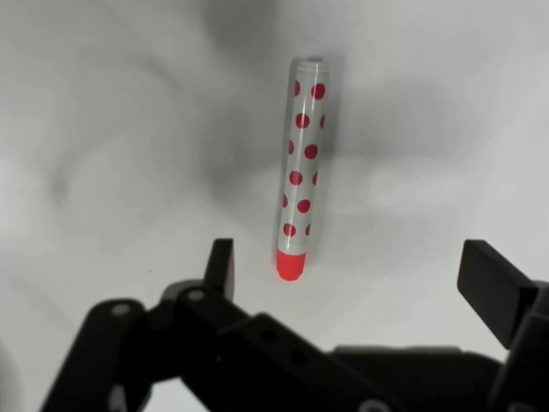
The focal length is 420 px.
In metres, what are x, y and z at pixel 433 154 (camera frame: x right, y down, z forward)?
(0.087, -0.028, 0.231)

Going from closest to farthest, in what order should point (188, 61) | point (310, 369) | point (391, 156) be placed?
point (310, 369) < point (188, 61) < point (391, 156)

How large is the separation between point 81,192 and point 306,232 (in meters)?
0.128

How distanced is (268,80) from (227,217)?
0.079m

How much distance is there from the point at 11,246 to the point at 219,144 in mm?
140

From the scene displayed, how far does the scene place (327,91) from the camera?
21.3 cm

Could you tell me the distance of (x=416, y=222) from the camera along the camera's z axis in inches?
9.70

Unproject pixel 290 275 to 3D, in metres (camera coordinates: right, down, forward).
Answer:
(0.009, 0.040, 0.239)

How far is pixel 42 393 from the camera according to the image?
0.290 metres

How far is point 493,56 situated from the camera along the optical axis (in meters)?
0.211

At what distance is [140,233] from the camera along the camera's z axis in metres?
0.244

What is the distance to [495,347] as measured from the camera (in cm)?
28.3

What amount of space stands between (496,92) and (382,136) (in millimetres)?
60

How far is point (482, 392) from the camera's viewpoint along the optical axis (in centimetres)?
8.4

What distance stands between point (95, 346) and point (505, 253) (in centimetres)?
24.1

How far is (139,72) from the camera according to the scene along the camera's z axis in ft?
0.692

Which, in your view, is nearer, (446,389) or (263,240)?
(446,389)

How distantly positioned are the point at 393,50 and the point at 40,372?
299 millimetres

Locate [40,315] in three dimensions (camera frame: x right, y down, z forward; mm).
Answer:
(-150, 70, 265)

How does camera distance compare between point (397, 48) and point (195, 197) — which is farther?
point (195, 197)

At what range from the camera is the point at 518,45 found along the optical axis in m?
0.209

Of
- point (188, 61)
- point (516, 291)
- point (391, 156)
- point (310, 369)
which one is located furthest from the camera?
point (391, 156)

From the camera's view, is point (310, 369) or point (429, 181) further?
point (429, 181)
